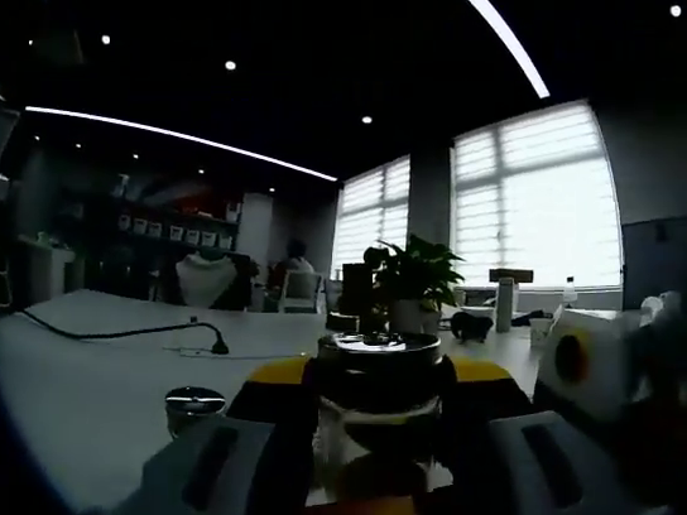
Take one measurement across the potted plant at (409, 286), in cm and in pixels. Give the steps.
Real size ≈ 31.6 cm
Edges: (374, 294), (461, 276)
Apparent size = √((461 − 374)² + (294 − 276)²) = 89 px
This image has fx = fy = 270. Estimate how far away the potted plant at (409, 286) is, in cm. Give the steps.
Depth = focal length × real size ÷ apparent size = 270 × 31.6 ÷ 89 = 95.9 cm
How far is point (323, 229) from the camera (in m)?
4.715
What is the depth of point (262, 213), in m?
4.959
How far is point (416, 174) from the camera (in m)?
3.258
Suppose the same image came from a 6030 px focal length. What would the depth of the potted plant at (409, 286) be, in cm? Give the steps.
Depth = focal length × real size ÷ apparent size = 6030 × 31.6 ÷ 89 = 2141.0 cm
